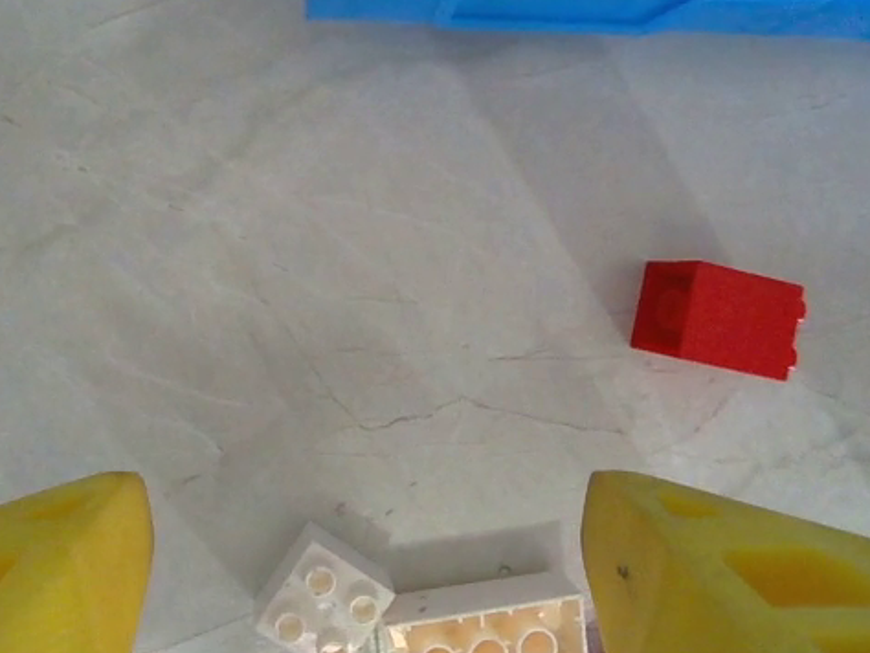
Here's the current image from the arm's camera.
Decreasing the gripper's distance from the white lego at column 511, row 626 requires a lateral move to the right.
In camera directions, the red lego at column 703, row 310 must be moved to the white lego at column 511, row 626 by 61 mm to the left, 99 mm down and 1 mm back.
